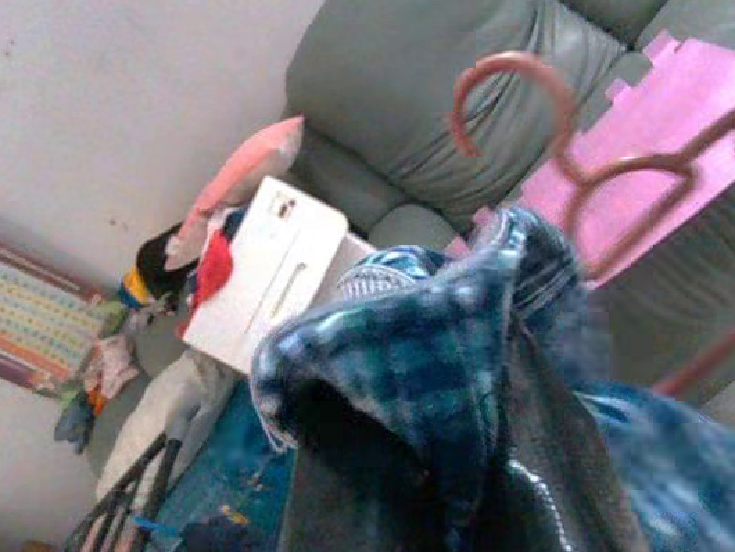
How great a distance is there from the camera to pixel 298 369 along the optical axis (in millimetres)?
64

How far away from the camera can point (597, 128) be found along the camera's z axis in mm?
971

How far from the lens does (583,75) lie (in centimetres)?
108.3

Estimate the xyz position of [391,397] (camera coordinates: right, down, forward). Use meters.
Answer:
(0.003, 0.013, 0.060)

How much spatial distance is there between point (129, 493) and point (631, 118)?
1018 mm

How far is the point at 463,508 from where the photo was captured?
0.061 m

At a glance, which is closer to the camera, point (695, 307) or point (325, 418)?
point (325, 418)

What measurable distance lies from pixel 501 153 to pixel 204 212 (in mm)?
651

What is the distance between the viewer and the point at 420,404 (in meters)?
0.060

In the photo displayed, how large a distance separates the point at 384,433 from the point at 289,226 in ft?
3.429

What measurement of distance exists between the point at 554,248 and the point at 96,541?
0.996 meters

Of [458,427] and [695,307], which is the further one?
[695,307]

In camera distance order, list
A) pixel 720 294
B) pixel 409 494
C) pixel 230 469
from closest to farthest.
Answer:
pixel 409 494 < pixel 720 294 < pixel 230 469

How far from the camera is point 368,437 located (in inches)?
2.46

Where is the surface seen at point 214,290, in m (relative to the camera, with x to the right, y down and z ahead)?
(-0.299, 0.028, 1.107)

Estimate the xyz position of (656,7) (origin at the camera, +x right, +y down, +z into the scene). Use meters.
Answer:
(0.556, -0.517, 1.040)

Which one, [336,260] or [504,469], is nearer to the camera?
[504,469]

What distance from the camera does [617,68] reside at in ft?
3.418

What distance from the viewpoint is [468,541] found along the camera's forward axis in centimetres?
6.1

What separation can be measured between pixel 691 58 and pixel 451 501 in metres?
0.998

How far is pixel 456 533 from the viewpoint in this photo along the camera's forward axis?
2.41 inches

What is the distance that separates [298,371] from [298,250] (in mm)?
1032

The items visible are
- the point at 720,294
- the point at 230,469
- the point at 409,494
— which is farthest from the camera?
the point at 230,469
